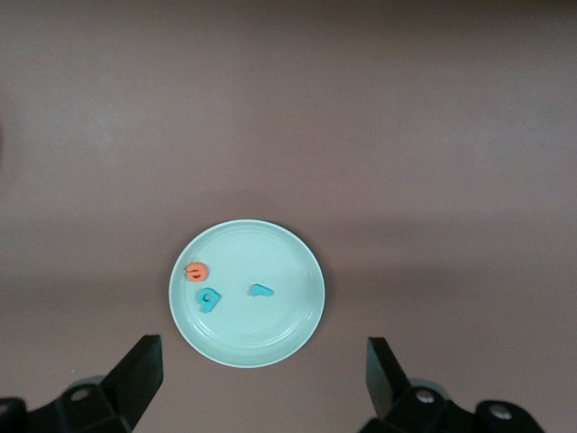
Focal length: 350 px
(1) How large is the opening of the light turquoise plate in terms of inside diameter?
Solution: 18.9 centimeters.
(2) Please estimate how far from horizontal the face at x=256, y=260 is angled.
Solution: 1°.
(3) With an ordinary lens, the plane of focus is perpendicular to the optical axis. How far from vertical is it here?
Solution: 82°.
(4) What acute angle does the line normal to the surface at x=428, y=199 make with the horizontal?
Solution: 90°.
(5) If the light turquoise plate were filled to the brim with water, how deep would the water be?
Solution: 2.0 centimeters.
